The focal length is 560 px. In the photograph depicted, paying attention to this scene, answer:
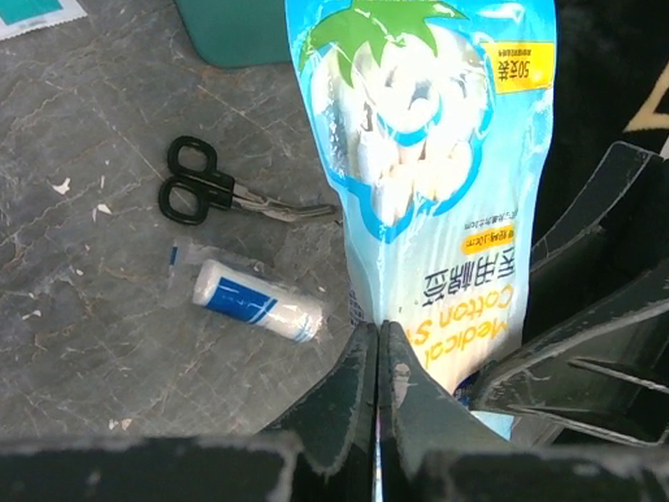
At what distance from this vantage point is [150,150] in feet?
1.250

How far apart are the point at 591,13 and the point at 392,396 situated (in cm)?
49.7

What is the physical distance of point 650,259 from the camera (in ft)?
0.686

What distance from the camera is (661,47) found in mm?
424

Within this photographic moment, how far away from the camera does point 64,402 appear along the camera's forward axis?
12.54 inches

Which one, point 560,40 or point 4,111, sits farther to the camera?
point 560,40

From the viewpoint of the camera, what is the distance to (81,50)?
37.3 centimetres

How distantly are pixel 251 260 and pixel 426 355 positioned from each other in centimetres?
25.1

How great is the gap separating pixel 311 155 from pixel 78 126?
167 mm

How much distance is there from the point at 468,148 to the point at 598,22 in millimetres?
408

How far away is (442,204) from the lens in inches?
5.84

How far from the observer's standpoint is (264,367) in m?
0.386

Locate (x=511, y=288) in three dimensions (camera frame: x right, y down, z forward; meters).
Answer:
(0.059, 0.012, 0.182)

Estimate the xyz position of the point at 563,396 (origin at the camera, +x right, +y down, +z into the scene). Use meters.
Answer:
(0.081, 0.051, 0.190)

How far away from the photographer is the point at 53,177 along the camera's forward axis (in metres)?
0.345

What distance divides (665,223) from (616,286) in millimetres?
31

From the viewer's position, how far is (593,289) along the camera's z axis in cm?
22.2

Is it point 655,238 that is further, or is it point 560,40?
point 560,40

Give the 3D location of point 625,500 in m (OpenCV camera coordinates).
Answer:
(0.017, 0.014, 0.030)

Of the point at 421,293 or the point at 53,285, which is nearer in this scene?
the point at 421,293

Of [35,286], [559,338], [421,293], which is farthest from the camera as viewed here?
[35,286]

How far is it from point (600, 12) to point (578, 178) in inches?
5.69

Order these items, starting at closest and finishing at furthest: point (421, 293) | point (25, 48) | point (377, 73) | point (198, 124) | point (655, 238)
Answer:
point (377, 73) → point (421, 293) → point (655, 238) → point (25, 48) → point (198, 124)
